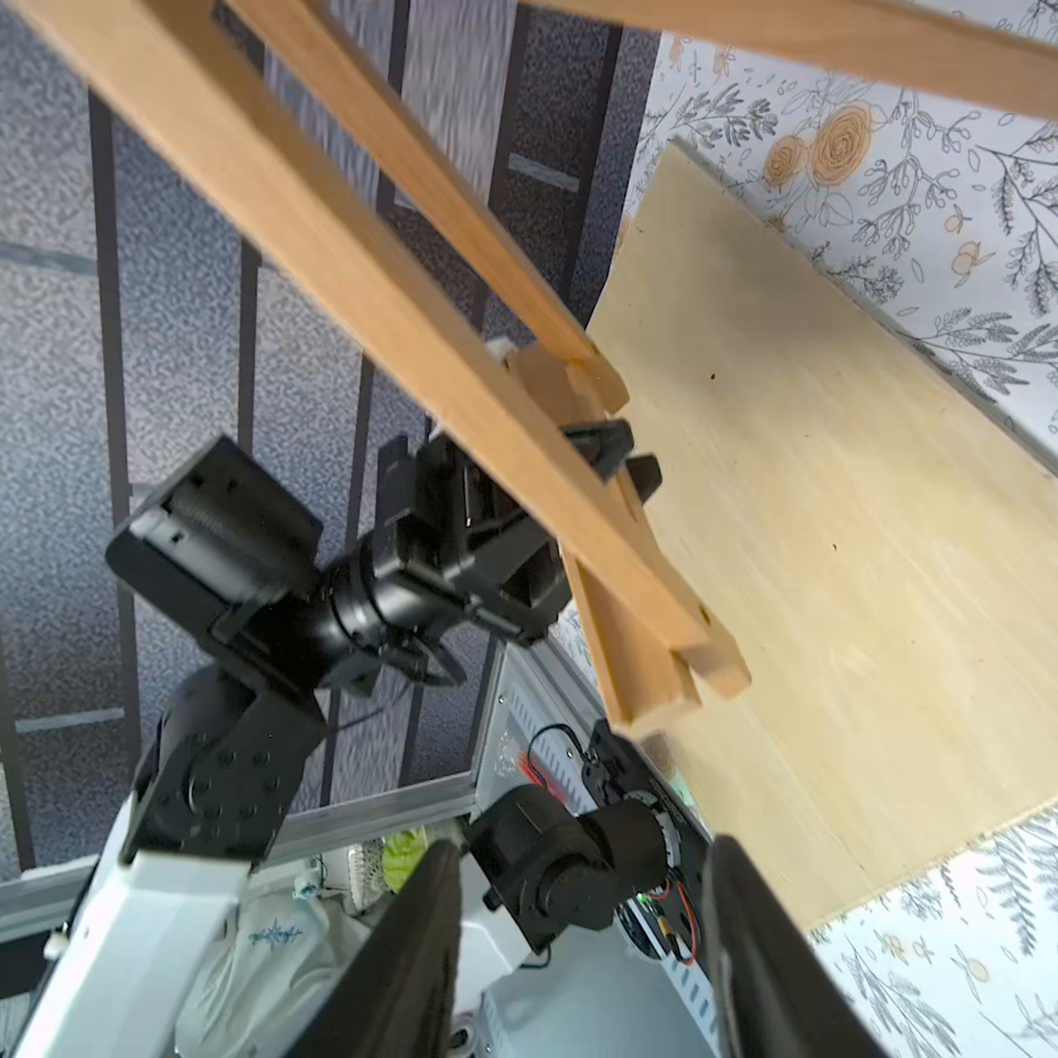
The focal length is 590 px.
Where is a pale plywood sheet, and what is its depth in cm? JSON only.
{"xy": [976, 651], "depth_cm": 27.8}
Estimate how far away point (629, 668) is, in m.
0.202
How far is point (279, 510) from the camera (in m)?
0.265
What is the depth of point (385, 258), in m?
0.109
